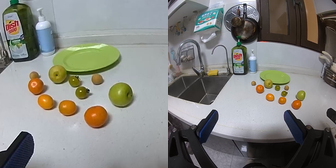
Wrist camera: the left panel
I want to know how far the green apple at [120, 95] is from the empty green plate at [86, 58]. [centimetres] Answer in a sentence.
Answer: The 3D distance between the green apple at [120, 95] and the empty green plate at [86, 58] comes to 27.9 cm.
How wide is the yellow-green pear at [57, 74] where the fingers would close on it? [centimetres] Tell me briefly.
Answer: For the yellow-green pear at [57, 74], the width is 5.0 cm.
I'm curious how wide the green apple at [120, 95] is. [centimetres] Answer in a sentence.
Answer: The width across the green apple at [120, 95] works out to 5.2 cm.
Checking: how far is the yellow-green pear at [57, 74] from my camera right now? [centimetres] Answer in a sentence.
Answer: From the viewpoint of this photo, the yellow-green pear at [57, 74] is 43.2 cm away.
